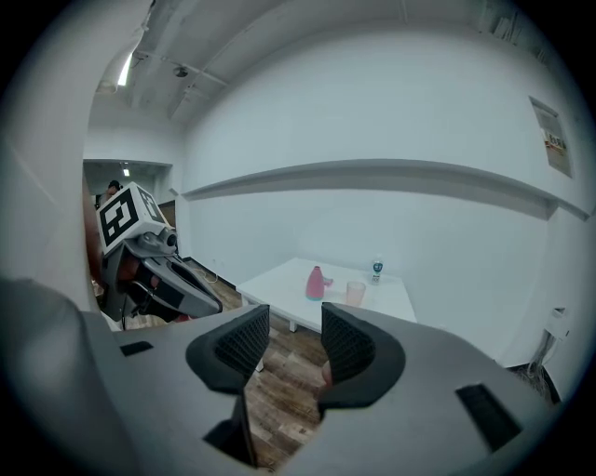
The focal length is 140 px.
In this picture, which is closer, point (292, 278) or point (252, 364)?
point (252, 364)

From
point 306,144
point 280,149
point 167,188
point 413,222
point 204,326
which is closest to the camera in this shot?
point 204,326

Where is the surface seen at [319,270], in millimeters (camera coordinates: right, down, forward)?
(108, 147, 612)

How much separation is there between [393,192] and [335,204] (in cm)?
41.0

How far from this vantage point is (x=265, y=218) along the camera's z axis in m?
1.408

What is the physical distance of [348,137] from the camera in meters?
0.756

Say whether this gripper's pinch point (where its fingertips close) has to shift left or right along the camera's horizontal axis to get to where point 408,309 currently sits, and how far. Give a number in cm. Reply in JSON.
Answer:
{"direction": "right", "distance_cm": 51.2}

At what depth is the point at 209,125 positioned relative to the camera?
65.38 inches

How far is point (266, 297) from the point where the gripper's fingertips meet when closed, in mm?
567

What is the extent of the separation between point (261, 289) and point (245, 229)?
3.573ft

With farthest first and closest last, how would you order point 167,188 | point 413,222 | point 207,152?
point 167,188 > point 207,152 > point 413,222

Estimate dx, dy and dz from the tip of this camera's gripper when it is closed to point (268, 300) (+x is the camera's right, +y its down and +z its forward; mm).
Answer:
(-111, 228, 479)

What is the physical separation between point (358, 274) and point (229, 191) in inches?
69.33

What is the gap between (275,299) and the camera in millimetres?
595

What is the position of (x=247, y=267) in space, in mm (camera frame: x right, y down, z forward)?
(-598, 375, 1677)

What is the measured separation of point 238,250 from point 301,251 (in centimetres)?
93.0

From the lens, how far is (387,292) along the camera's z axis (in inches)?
25.33

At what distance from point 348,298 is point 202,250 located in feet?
9.022

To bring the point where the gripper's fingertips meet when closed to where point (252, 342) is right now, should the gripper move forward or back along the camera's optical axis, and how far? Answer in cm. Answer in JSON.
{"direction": "back", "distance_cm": 2.6}

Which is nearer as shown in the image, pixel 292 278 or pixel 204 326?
pixel 204 326

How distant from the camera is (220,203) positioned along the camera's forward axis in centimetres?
186.6

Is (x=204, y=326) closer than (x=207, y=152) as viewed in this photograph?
Yes

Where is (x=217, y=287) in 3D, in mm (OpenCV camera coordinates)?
(-1202, 782, 1944)

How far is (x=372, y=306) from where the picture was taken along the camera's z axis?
1.785 feet

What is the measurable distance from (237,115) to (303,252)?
1.758 metres

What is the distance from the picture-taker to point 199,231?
2.396 m

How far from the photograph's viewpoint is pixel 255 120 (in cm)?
114.6
